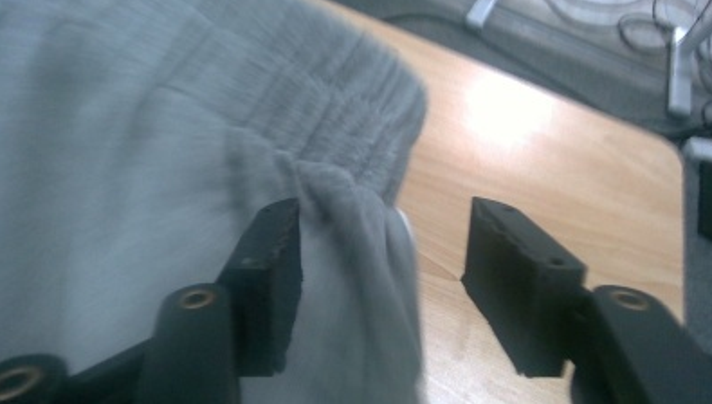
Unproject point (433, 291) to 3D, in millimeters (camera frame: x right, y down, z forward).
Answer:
(50, 58, 253)

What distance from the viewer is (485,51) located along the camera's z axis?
141.0 centimetres

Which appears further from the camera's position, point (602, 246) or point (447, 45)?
point (447, 45)

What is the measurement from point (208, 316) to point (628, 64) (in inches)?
73.16

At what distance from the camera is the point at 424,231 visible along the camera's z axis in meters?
0.274

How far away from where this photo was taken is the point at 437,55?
0.372 meters

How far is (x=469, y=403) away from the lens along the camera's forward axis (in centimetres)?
22.2

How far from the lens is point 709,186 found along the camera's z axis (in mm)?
1329

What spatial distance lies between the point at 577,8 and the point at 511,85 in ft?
5.365

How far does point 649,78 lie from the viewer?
4.824ft

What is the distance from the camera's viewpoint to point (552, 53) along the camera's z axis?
4.796ft

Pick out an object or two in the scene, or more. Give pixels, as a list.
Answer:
- shorts (150, 105)

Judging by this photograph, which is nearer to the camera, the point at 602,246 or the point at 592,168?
the point at 602,246

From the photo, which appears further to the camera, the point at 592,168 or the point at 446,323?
the point at 592,168

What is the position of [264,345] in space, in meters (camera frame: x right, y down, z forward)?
(-0.017, 0.026, 0.071)

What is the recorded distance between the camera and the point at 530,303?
7.5cm

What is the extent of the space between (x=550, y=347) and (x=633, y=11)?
2125 mm

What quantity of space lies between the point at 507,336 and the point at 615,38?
1.907m
